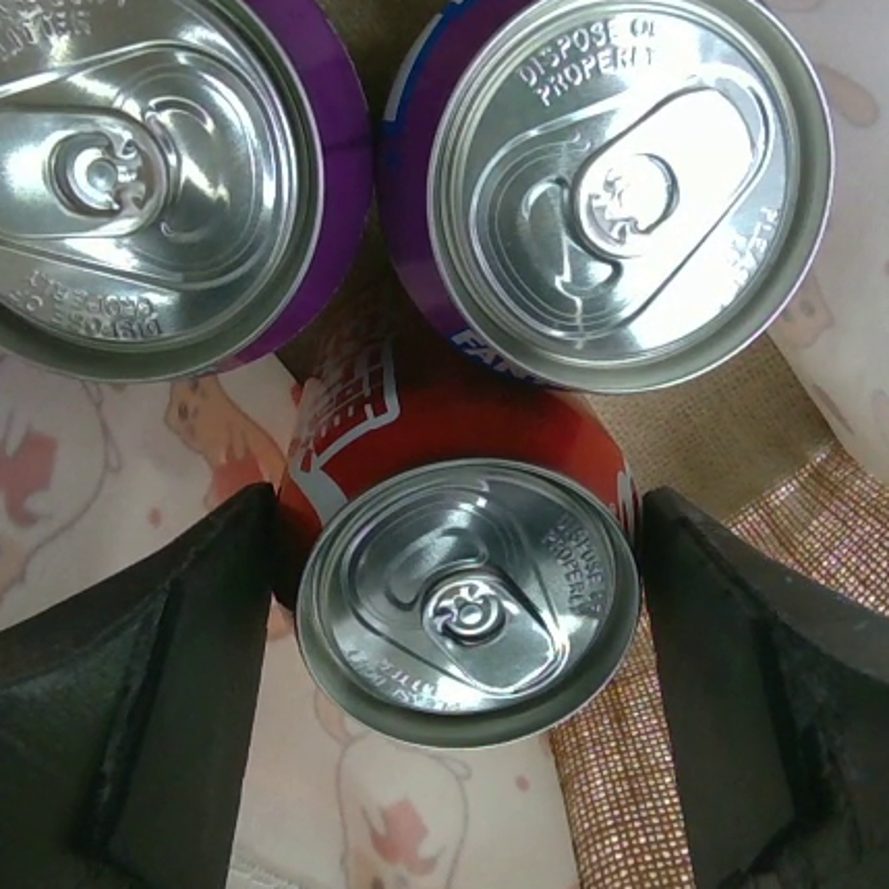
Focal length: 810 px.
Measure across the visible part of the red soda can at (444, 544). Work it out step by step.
Actual span ≈ 6.4 cm
Edges: (288, 454), (624, 648)
Span in the image = √((624 − 288)² + (648 − 454)²) = 388 px
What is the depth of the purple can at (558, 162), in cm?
10.8
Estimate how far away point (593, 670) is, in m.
0.13
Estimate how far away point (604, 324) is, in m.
0.11
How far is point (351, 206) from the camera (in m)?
0.11
